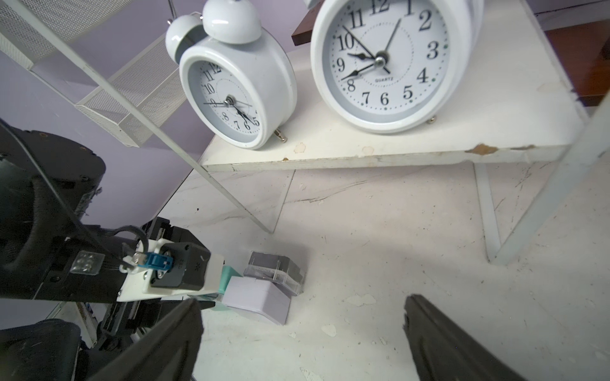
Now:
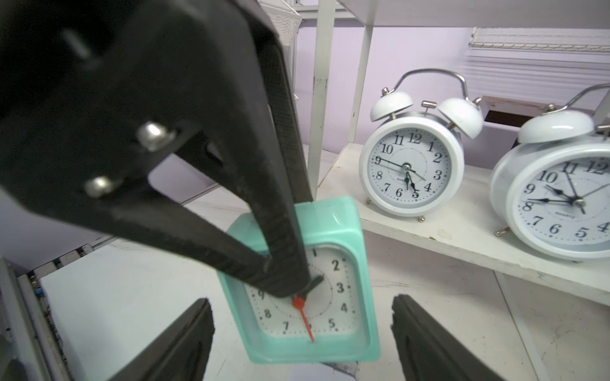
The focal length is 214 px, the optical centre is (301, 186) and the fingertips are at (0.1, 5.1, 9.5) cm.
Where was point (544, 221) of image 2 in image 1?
[372, 95]
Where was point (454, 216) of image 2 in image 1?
[321, 119]
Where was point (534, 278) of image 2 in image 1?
[377, 163]
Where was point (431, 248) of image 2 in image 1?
[290, 168]
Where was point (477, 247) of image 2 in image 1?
[324, 151]
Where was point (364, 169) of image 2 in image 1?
[203, 120]
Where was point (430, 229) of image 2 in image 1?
[289, 147]
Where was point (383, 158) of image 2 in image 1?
[214, 99]
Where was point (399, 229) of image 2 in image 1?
[259, 161]
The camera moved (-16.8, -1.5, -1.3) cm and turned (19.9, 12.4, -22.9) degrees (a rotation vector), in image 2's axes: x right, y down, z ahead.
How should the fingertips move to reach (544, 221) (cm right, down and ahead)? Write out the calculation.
Match in image 1: (372, 95)
Lens distortion: small
With the camera's turn undone = (372, 95) rotated by (-19.9, -12.4, 22.9) degrees = (334, 197)
Shift in x = 334 − 544 = -210 px
Pixels from centre = 334 − 301 = 33 px
Depth = (focal length × move right − pixels from centre × move ahead) / shift = (214 × (-16.8) − 33 × (-1.3)) / (-210) = (-3595.2 − (-42.9)) / (-210) = -3552.3 / (-210) = 16.9 cm
Right of the camera = (x − centre x) × depth / focal length = (544 − 301) × 16.9 / 214 = 19.2 cm
Down from the camera = (y − centre y) × depth / focal length = (221 − 186) × 16.9 / 214 = 2.8 cm
Offset = (right, down, depth) − fingertips = (19.2, 2.8, 16.9) − (0.1, 5.1, 9.5) = (19.1, -2.3, 7.4) cm
Would the fingertips close on that exact spot? no
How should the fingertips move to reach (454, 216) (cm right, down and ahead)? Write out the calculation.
Match in image 1: (321, 119)
Lens distortion: small
With the camera's turn undone = (321, 119) rotated by (-19.9, -12.4, 22.9) degrees = (284, 197)
Shift in x = 284 − 454 = -170 px
Pixels from centre = 284 − 301 = -17 px
Depth = (focal length × move right − pixels from centre × move ahead) / shift = (214 × (-16.8) − (-17) × (-1.3)) / (-170) = (-3595.2 − 22.1) / (-170) = -3617.3 / (-170) = 21.3 cm
Right of the camera ≈ 15.3 cm
Down from the camera ≈ 2.8 cm
Offset = (right, down, depth) − fingertips = (15.3, 2.8, 21.3) − (0.1, 5.1, 9.5) = (15.2, -2.3, 11.8) cm
Would the fingertips close on that exact spot? no
